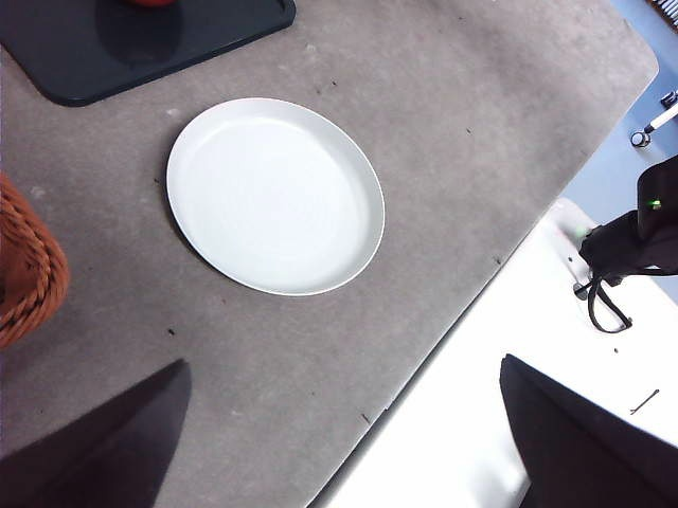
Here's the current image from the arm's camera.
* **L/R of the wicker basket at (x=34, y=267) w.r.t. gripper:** Left.
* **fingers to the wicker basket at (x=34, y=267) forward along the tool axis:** 14.4 centimetres.
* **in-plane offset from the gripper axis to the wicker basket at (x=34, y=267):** Left by 17.4 centimetres, then down by 3.0 centimetres.
